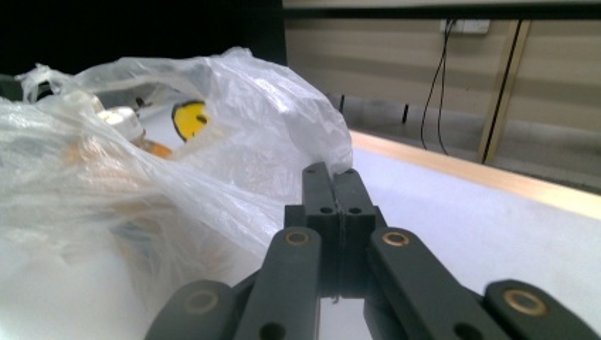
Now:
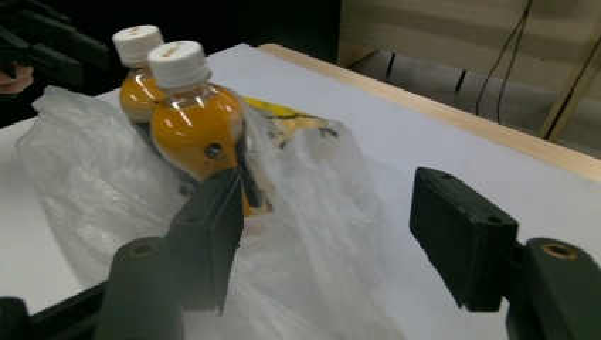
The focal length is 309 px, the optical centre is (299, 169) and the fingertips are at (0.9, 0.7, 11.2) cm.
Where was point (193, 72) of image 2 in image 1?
[131, 131]
